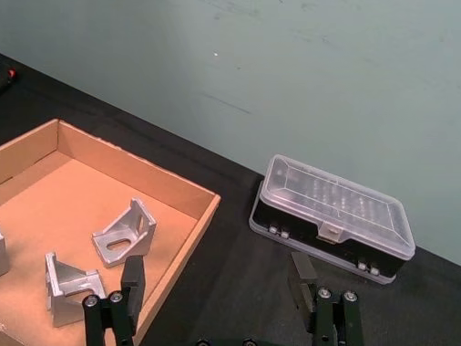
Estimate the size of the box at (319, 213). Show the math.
Physical size ≈ 15.5 cm
Edge pixels: (259, 189), (413, 251)
Apparent size = sqrt((413 - 259)^2 + (251 - 189)^2) = 166 px
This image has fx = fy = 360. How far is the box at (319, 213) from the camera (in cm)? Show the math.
Depth = focal length * physical size / apparent size = 360 * 15.5 / 166 = 33.6 cm
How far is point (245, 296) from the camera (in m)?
0.310
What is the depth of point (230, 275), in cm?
32.6
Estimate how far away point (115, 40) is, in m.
0.807
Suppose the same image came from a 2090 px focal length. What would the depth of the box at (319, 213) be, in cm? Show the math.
Depth = focal length * physical size / apparent size = 2090 * 15.5 / 166 = 195.2 cm
